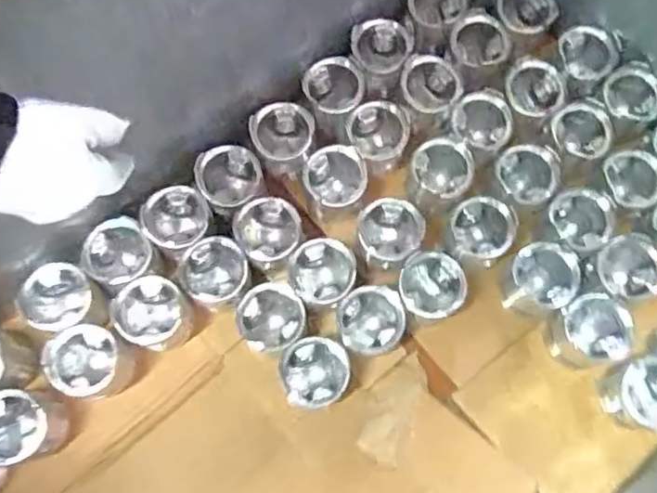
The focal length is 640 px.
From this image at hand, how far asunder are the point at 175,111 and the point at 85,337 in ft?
0.973

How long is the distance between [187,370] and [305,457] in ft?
0.662

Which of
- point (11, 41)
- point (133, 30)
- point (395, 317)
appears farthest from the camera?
point (395, 317)

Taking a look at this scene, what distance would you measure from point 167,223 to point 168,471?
324 mm

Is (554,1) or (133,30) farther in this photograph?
(554,1)

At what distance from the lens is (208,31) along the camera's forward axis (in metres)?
0.674

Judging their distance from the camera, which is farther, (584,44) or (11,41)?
(584,44)

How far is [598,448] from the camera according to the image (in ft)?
2.707

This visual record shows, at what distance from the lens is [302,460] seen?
0.835 m

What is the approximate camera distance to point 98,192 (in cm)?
49.2

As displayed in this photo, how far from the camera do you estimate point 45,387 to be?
0.837 meters

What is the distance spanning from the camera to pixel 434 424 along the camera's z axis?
2.725 ft

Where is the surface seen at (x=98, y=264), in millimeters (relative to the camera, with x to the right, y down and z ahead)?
(-303, 23, 851)

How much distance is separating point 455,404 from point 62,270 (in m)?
0.531

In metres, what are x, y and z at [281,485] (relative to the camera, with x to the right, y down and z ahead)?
(-0.060, 0.308, 0.828)

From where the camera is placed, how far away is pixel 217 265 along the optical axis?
849mm

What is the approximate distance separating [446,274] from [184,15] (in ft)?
1.435

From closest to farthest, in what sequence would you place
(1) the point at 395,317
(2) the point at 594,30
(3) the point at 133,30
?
(3) the point at 133,30 < (1) the point at 395,317 < (2) the point at 594,30

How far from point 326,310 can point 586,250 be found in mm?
349

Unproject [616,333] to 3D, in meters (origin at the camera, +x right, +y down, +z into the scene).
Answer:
(0.366, 0.111, 0.806)

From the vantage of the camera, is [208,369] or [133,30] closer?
[133,30]

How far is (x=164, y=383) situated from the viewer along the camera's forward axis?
34.45 inches

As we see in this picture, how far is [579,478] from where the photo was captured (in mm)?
814
